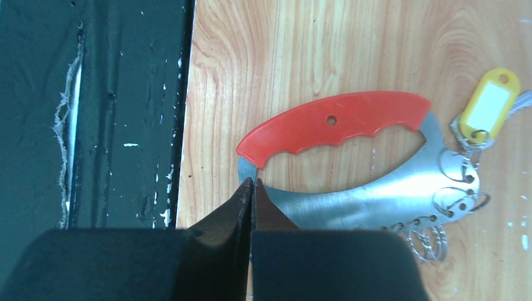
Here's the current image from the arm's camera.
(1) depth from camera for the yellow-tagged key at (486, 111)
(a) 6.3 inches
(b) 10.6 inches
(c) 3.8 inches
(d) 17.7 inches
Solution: (a) 6.3 inches
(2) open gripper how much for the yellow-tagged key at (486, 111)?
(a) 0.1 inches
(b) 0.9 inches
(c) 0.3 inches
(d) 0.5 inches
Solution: (b) 0.9 inches
